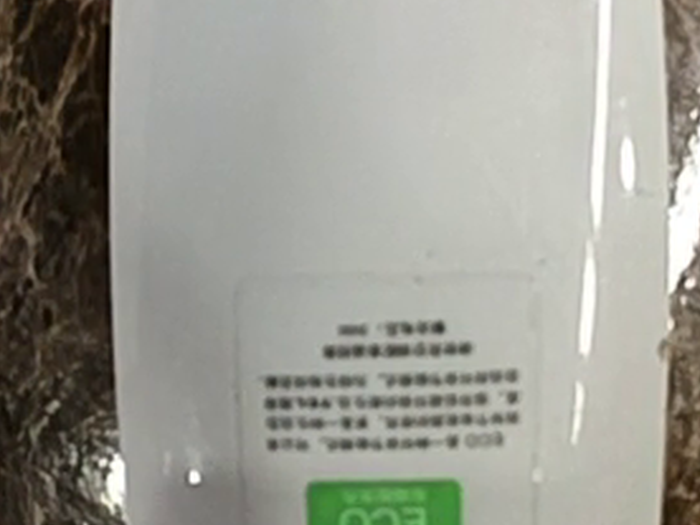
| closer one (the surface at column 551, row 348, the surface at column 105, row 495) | the surface at column 551, row 348 |
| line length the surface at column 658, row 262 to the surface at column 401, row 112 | 0.028 metres |
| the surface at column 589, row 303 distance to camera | 0.079 metres |
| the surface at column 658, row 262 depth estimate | 0.078 metres |
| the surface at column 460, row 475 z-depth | 0.081 metres |
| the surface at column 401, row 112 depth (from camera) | 0.079 metres |
